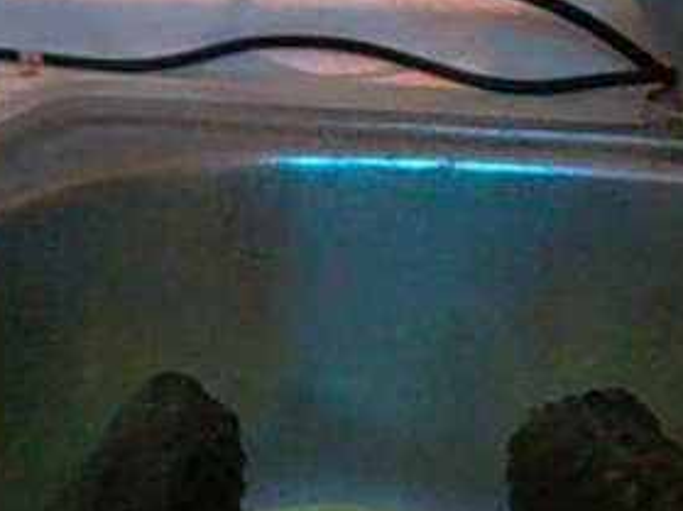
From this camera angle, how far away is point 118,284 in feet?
1.118

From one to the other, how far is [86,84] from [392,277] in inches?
6.61

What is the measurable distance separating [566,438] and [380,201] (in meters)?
0.263

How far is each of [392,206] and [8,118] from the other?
16.2cm

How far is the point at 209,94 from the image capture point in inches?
15.68

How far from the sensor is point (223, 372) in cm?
36.3

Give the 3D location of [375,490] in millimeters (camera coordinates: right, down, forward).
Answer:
(13, 94, 382)

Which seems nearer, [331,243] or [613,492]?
[613,492]

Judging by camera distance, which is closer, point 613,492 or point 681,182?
point 613,492

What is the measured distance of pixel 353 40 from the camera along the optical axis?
41.9cm

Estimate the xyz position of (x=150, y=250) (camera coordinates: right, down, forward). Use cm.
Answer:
(-6.8, -0.1, 34.6)

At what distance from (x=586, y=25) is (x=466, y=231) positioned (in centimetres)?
9.8

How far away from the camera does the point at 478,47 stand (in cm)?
40.4

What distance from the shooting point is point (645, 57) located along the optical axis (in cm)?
38.0

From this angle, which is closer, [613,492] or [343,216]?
[613,492]

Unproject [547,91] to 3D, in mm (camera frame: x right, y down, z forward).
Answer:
(81, -64, 395)

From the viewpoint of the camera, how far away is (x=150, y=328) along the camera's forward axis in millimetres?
349

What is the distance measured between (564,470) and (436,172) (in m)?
0.262

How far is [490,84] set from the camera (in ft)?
1.314

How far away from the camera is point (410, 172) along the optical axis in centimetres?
34.6

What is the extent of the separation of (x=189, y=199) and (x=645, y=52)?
7.11 inches
